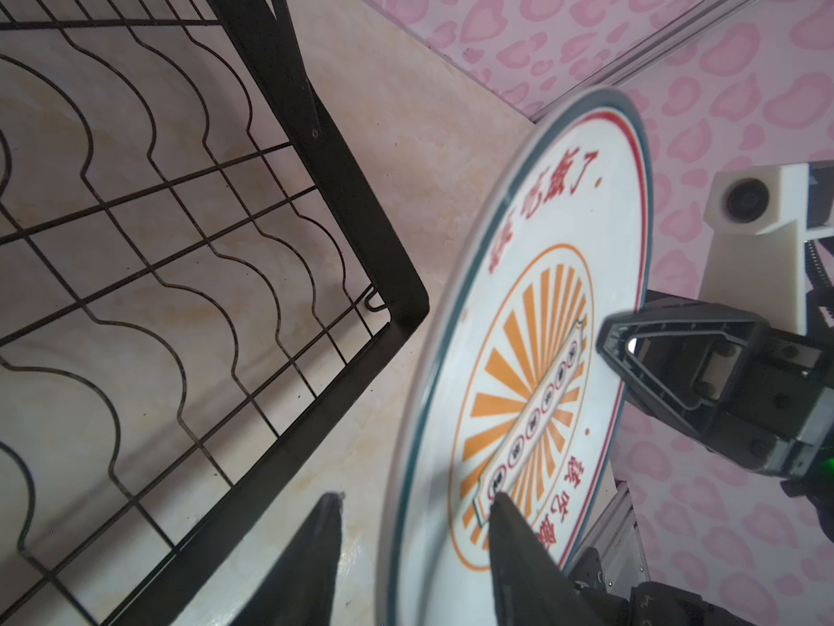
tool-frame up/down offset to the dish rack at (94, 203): 2.0 inches up
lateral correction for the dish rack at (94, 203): left
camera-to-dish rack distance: 7.6 inches
